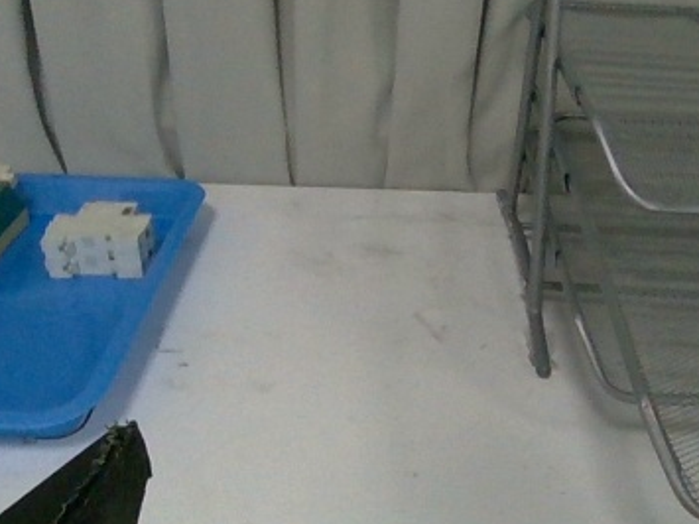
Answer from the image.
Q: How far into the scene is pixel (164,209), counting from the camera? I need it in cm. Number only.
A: 71.6
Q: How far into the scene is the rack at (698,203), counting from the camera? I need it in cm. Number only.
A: 40.5
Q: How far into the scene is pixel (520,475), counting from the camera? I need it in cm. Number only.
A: 45.3
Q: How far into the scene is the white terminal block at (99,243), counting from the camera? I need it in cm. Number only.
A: 62.9
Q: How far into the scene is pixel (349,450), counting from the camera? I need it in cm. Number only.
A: 47.2
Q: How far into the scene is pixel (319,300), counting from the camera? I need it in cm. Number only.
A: 61.2
